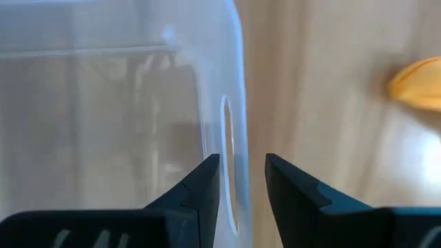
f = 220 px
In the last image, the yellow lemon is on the right.
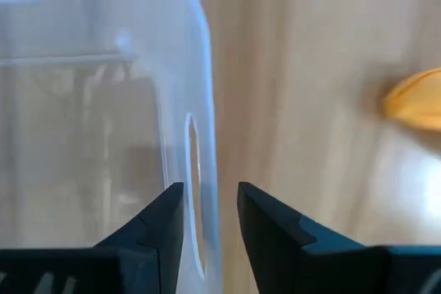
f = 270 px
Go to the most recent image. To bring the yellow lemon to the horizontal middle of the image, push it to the left.
